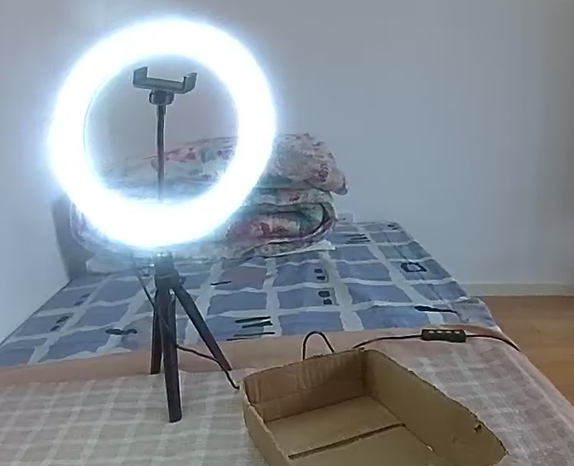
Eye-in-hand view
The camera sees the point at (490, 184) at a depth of 183 cm.
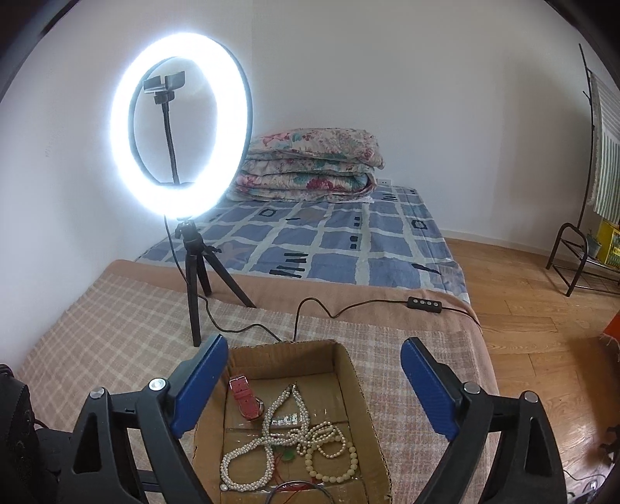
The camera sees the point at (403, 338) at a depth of 35 cm.
